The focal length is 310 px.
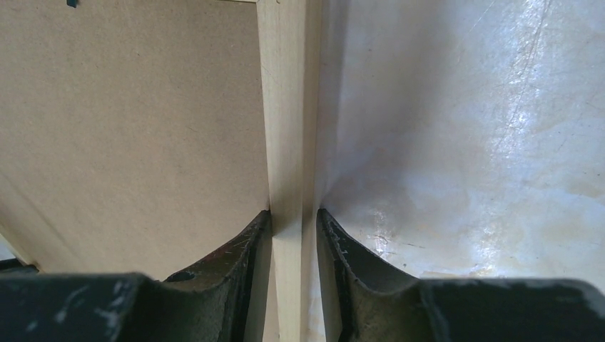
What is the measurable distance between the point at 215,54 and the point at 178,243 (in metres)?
0.143

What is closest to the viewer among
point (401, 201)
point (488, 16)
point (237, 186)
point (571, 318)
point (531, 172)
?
point (571, 318)

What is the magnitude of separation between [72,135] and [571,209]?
0.248 metres

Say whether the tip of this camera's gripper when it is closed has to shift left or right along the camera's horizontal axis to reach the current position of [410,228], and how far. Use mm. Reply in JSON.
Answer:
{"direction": "right", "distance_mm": 52}

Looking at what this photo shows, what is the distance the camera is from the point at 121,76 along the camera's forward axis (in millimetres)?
142

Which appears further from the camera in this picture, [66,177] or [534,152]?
[66,177]

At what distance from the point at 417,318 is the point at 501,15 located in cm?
8.6

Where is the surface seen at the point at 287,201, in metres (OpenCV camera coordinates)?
(-0.007, 0.013, 0.143)

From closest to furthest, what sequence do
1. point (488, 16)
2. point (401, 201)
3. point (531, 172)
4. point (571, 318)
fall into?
point (571, 318) < point (488, 16) < point (531, 172) < point (401, 201)

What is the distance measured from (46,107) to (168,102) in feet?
0.310

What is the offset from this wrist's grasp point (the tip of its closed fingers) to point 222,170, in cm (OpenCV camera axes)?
(-3.6, -2.2, 0.6)

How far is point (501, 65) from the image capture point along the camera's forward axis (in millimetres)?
88

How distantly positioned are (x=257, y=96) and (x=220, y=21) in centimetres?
3.0

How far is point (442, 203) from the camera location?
0.122 metres

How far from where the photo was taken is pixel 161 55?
0.419 ft

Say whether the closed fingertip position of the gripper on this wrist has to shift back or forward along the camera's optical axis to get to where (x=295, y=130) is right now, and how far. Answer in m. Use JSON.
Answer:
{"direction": "back", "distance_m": 0.028}

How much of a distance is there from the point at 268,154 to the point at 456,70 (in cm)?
7.6

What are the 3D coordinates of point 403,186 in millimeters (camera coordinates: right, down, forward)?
(41, 5, 125)

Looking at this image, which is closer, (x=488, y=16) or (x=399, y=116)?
(x=488, y=16)

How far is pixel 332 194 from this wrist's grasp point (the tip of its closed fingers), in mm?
22

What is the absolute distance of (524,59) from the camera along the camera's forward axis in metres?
0.086

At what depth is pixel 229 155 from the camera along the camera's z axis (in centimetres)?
14.7

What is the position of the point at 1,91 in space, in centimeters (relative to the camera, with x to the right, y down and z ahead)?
(-18.2, -4.9, 18.5)

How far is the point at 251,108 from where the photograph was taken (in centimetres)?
12.7

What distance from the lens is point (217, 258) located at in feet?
0.285

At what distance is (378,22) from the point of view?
0.306 feet

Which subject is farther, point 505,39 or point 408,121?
point 408,121
